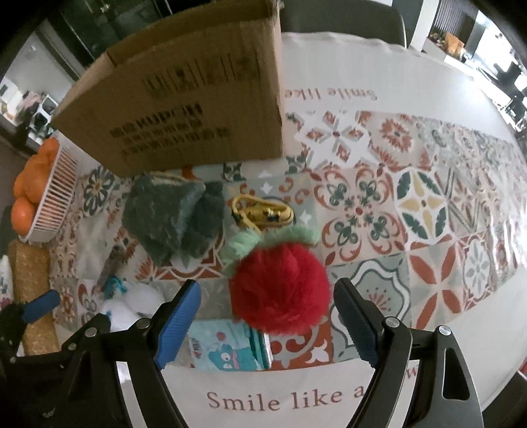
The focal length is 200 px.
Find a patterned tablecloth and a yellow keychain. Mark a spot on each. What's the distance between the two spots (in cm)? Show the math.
Patterned tablecloth: pixel (428, 204), depth ≈ 18.7 cm
Yellow keychain: pixel (263, 214), depth ≈ 18.2 cm
Gap in the image plane ≈ 19.8 cm
Depth gap = 18.7 - 18.2 = 0.5 cm
Distance = √(gap in the image plane² + depth gap²) = √(19.8² + 0.5²) = 19.8 cm
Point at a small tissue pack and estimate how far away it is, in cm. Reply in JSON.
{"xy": [227, 349], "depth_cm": 15.0}
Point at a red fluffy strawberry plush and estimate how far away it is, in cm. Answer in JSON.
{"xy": [280, 292], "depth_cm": 12.7}
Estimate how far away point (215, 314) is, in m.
0.185
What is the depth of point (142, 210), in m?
0.186
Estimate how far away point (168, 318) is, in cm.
7.4
